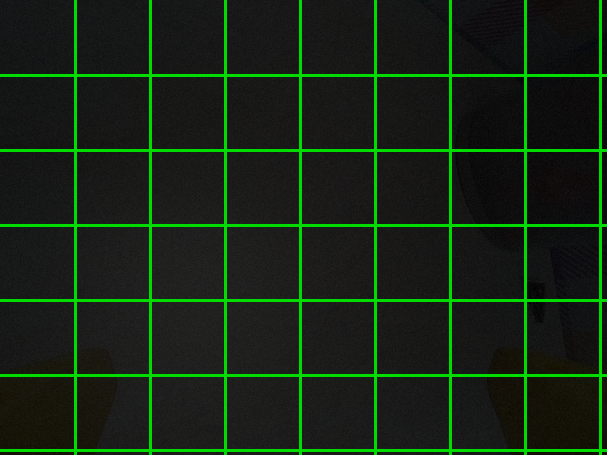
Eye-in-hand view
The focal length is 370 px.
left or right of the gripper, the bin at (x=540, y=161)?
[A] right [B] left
A
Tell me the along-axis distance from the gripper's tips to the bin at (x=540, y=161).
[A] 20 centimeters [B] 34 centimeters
B
